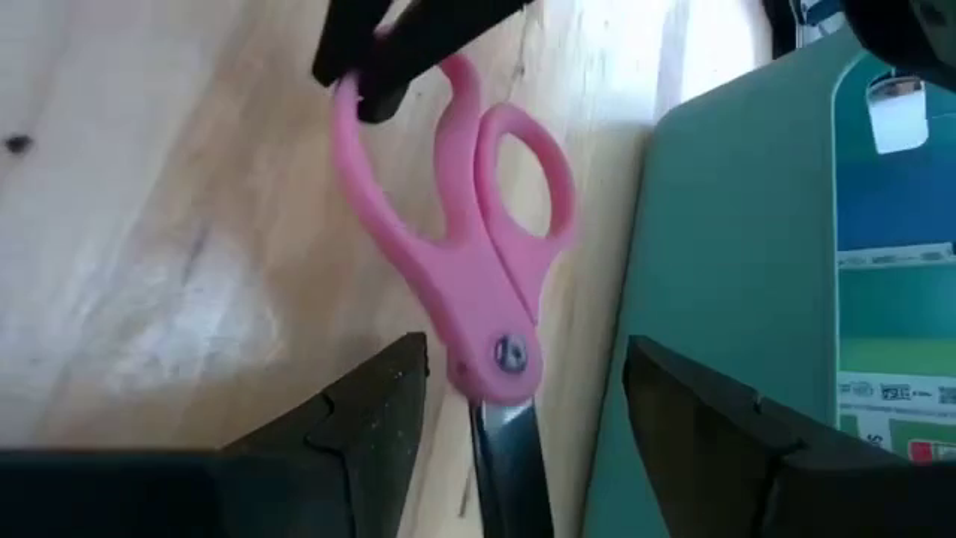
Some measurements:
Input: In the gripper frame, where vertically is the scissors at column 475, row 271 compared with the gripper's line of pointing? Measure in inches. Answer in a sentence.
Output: In the tool frame, the up-or-down offset from the tool line to the scissors at column 475, row 271 is 1.0 inches up.
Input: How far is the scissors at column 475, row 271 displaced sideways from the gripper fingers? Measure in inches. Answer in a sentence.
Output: In the left-right direction, the scissors at column 475, row 271 are displaced from the claw by 0.4 inches to the left.
